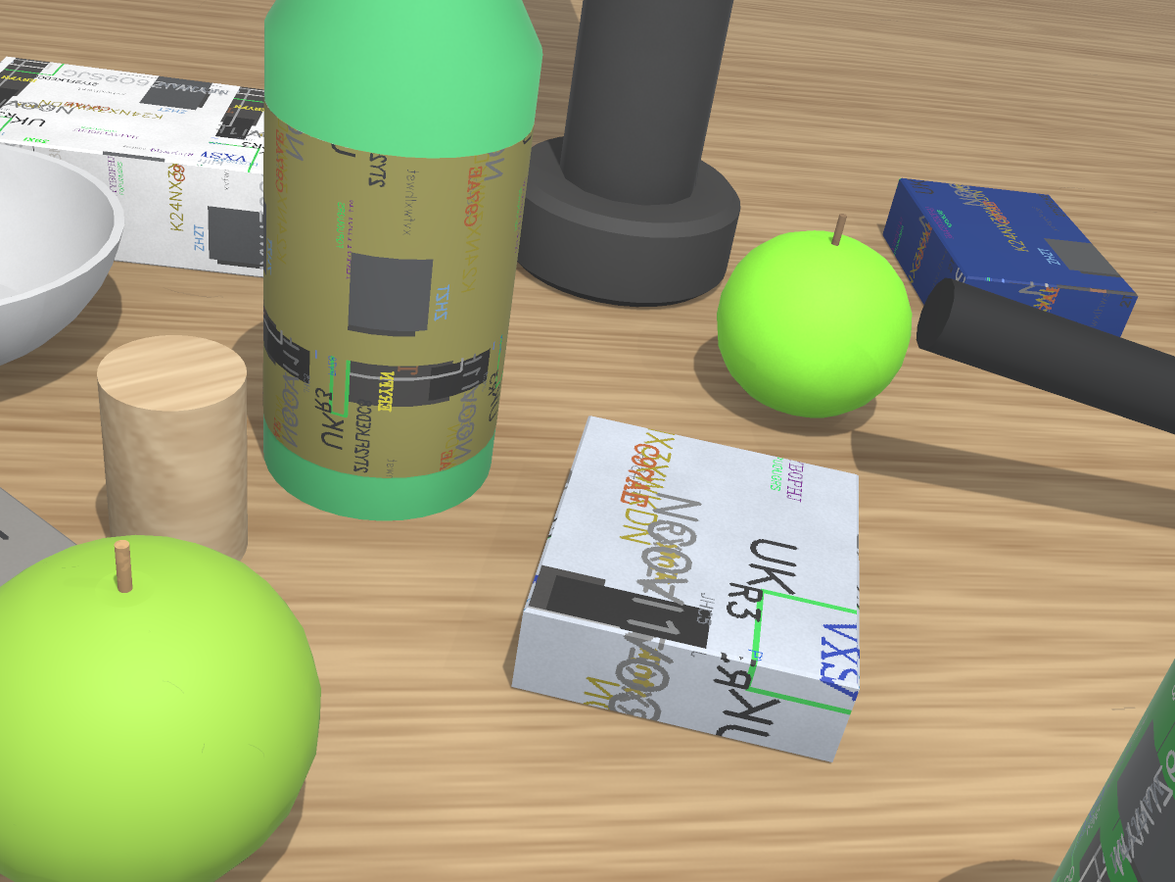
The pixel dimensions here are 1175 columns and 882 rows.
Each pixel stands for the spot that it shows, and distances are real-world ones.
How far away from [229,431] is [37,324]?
0.09 metres

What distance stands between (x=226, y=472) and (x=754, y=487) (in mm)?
140

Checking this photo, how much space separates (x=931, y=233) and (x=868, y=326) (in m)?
0.14

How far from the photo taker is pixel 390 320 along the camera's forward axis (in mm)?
319

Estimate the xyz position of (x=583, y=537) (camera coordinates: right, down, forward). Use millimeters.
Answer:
(-1, 24, 320)

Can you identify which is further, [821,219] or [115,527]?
[821,219]

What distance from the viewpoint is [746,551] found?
325mm

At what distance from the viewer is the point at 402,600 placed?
1.082 feet

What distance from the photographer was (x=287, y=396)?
1.123 ft

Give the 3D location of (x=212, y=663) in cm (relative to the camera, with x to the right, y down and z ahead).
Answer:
(-6.6, 3.9, 22.2)

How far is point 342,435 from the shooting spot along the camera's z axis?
0.34 meters

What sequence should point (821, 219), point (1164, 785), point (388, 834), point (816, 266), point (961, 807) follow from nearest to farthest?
point (1164, 785), point (388, 834), point (961, 807), point (816, 266), point (821, 219)

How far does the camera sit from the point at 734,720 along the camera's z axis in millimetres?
302

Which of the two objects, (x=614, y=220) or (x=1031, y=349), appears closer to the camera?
(x=1031, y=349)

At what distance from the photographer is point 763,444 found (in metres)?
0.42

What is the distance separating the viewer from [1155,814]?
176mm

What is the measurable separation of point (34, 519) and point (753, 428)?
22.9cm
